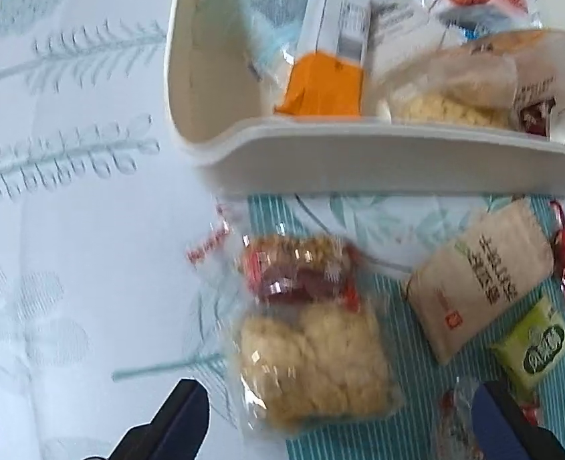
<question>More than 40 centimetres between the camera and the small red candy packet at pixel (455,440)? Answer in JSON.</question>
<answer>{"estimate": false}</answer>
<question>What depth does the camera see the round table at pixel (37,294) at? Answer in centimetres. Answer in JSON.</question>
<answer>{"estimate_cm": 20}</answer>
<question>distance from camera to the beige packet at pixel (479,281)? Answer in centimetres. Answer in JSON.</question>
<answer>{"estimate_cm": 22}</answer>
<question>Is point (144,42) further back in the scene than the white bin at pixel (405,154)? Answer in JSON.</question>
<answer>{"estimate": true}</answer>
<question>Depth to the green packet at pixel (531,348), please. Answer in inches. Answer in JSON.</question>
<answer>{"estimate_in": 8}</answer>
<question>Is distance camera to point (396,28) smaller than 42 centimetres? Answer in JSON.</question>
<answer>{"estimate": true}</answer>
